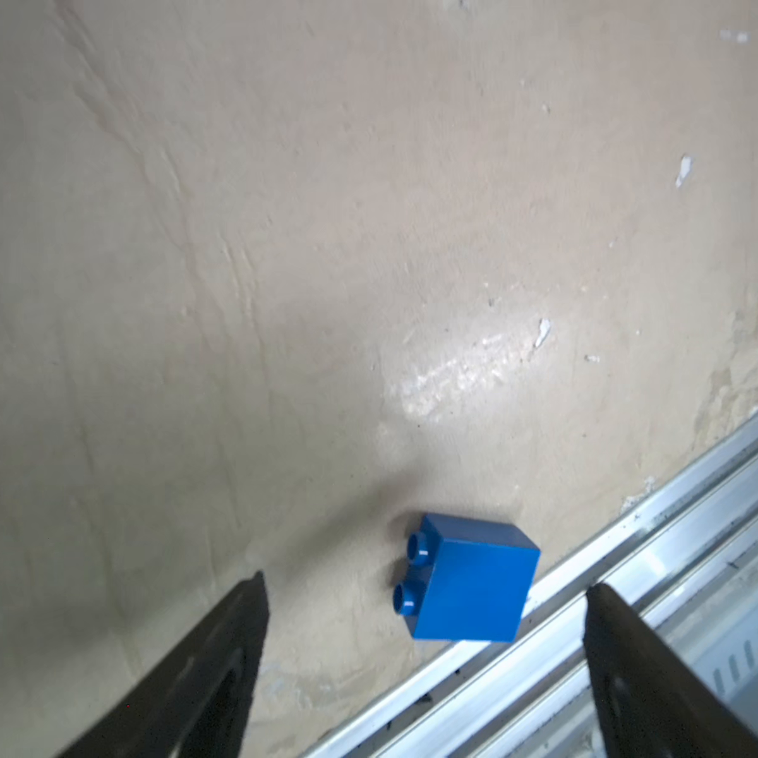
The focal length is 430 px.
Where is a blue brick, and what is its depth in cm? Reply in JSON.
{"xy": [475, 591], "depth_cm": 13.3}
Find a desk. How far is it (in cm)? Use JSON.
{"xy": [301, 263], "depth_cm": 11.7}
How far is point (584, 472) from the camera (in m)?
0.16
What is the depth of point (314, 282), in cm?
11.9
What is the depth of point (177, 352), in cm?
10.9
